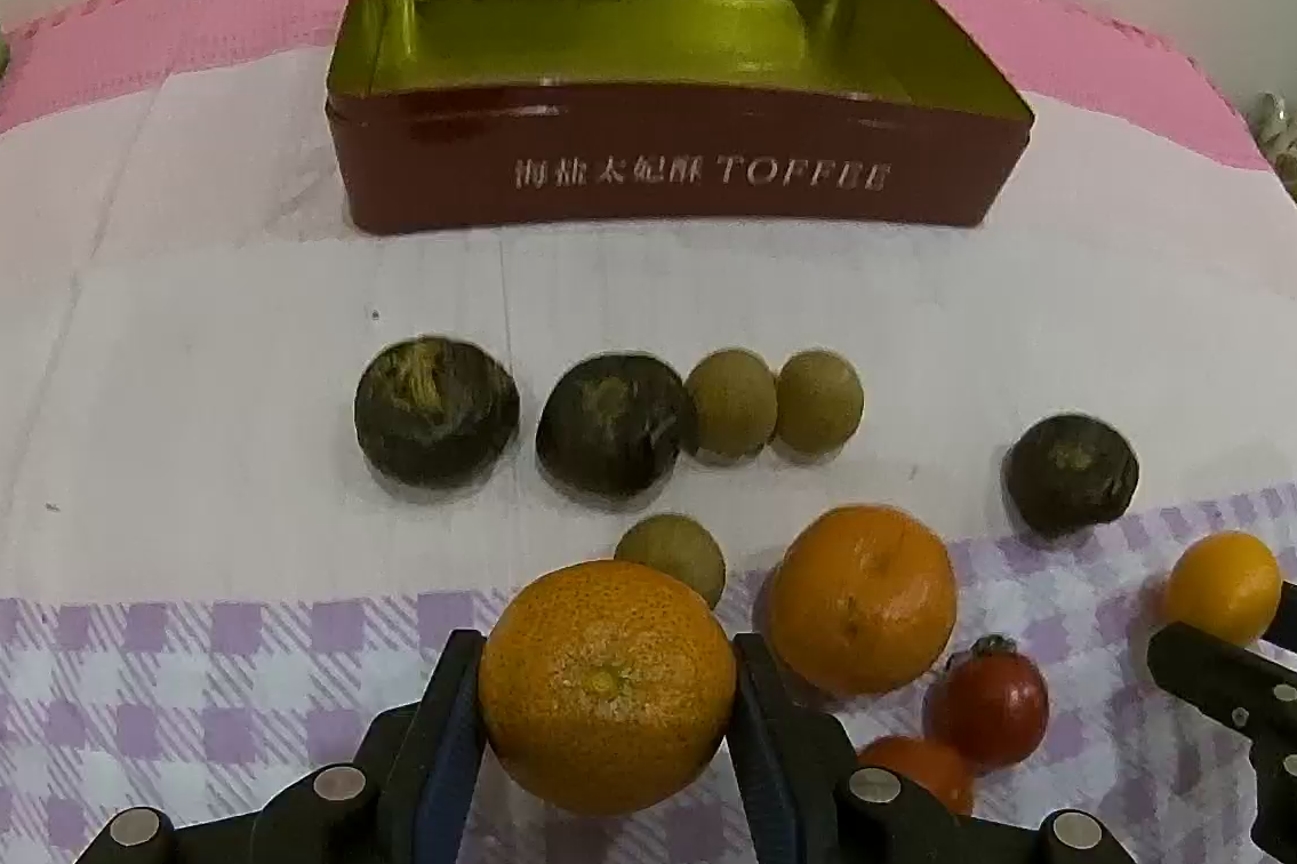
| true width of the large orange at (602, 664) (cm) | 4 |
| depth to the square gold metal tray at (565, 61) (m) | 0.26 |
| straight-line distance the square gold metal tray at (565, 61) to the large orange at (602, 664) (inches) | 10 |
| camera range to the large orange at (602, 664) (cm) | 10 |
